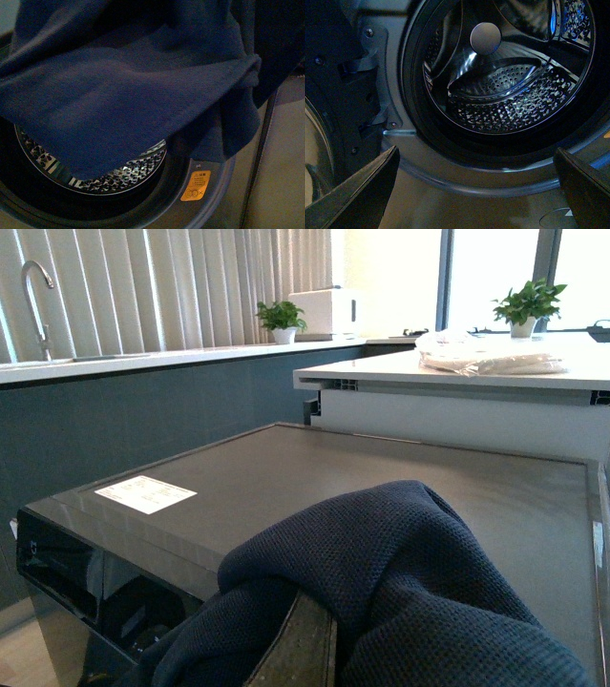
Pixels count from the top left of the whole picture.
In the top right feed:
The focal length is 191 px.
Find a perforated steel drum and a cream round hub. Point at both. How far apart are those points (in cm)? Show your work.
Perforated steel drum: pixel (510, 90), depth ≈ 74.6 cm
Cream round hub: pixel (485, 38), depth ≈ 66.0 cm
Gap in the image plane ≈ 20.2 cm
Depth gap = 74.6 − 66.0 = 8.6 cm
Total distance = √(gap in the image plane² + depth gap²) = √(20.2² + 8.6²) = 22.0 cm
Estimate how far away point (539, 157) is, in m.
0.39
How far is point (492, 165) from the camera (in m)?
0.40
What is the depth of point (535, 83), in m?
0.69
